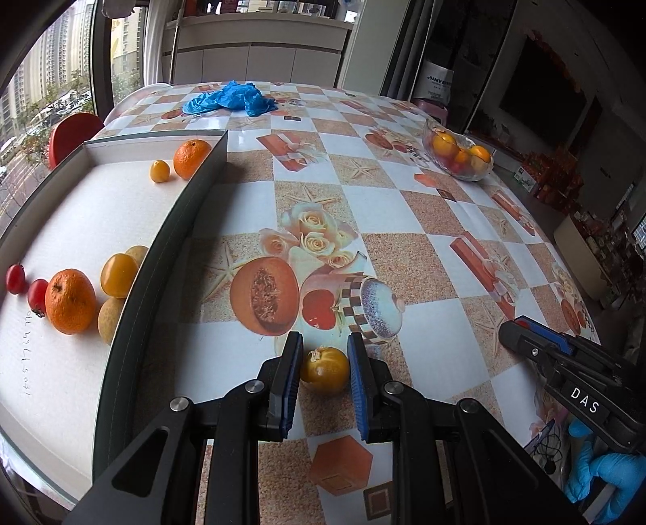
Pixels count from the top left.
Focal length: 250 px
the yellow tomato at (324, 370) or point (376, 167) farther away ... point (376, 167)
point (346, 174) z-depth ... 24.3 cm
front-most of point (224, 313), point (508, 196) ... point (224, 313)
the big tray at (162, 259) distance from viewpoint ... 12.1 cm
direct distance point (508, 196)–the big tray at (162, 259) ... 48.2 cm
point (152, 179) range from camera ... 17.7 cm
dist the yellow tomato at (324, 370) to point (507, 283) ... 20.7 cm
